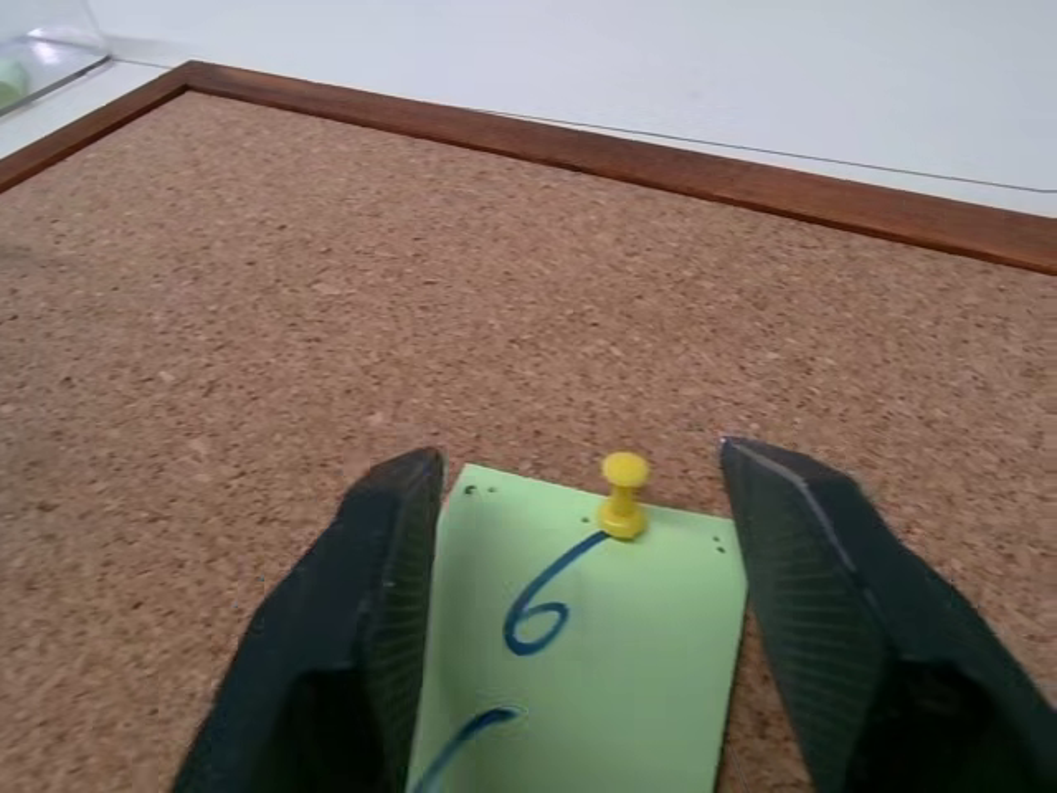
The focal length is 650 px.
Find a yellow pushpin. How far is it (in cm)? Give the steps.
Position in the image: (623, 493)
Edges: (622, 539), (625, 451)
Size in pixels = √((625 - 622)² + (539 - 451)²) = 88 px
Physical size ≈ 1.4 cm
Distance = focal length × physical size / size in pixels = 650 × 1.4 / 88 = 10.3 cm
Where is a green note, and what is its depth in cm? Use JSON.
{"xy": [577, 636], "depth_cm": 9.5}
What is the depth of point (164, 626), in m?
0.103
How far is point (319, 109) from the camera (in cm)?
22.4
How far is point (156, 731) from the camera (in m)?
0.093
